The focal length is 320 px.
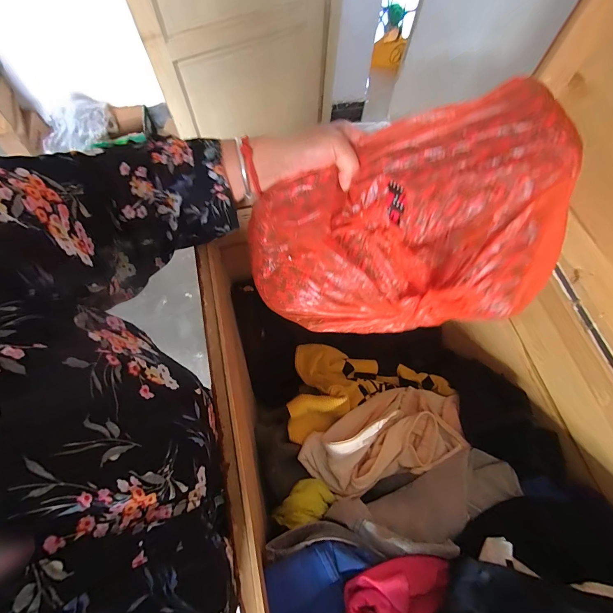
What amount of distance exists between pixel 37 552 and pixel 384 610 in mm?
343

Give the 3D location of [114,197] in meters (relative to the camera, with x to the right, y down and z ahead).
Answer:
(-0.197, -0.112, 0.326)

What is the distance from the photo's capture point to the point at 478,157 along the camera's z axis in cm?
29.2

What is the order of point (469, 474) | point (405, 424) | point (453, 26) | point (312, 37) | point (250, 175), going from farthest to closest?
point (312, 37)
point (453, 26)
point (405, 424)
point (469, 474)
point (250, 175)

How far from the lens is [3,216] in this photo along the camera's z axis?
215 mm

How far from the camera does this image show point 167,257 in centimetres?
40.0

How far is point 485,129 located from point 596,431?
1.258 ft

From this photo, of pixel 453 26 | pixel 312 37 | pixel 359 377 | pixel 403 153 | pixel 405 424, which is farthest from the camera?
pixel 312 37

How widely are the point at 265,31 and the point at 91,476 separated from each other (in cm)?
162.5

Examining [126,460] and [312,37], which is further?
[312,37]

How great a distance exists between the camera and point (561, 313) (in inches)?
15.93

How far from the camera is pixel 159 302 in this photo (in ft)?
4.904

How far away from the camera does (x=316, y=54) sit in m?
1.433

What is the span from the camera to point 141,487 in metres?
0.205

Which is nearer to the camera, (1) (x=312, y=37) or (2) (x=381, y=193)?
(2) (x=381, y=193)

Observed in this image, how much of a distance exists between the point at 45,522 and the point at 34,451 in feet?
0.120

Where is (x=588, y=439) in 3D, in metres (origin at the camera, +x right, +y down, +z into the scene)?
(0.358, 0.168, 0.400)

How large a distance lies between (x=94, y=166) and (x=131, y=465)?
0.286m

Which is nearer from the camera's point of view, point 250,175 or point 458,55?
point 250,175

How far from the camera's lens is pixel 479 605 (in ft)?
0.973

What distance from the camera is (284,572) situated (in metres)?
0.334

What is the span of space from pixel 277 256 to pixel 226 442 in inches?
8.29

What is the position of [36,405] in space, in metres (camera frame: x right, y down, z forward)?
(-0.155, 0.057, 0.182)
